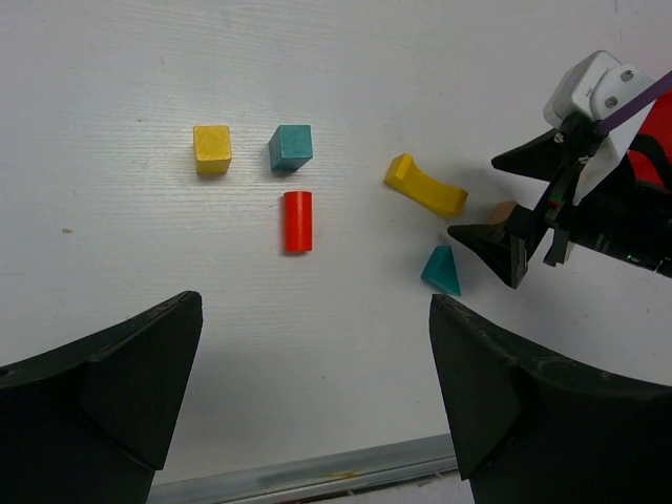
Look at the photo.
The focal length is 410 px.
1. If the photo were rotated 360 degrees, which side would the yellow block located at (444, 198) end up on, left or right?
right
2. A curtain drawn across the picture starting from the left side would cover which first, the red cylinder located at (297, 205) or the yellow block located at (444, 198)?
the red cylinder
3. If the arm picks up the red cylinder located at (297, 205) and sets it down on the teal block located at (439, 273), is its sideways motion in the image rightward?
yes
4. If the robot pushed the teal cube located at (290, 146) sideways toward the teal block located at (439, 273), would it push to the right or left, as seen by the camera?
right
